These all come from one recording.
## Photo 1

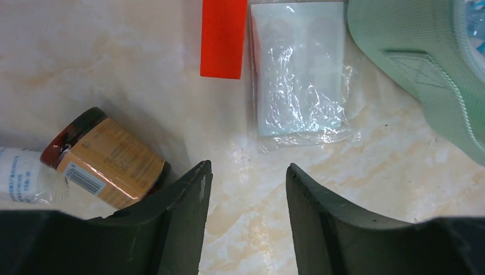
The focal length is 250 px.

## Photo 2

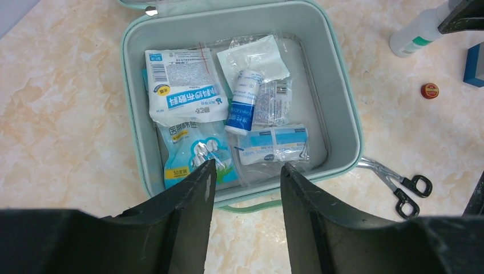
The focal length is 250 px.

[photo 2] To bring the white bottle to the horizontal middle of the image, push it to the left.
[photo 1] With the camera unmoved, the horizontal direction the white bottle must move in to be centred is right.
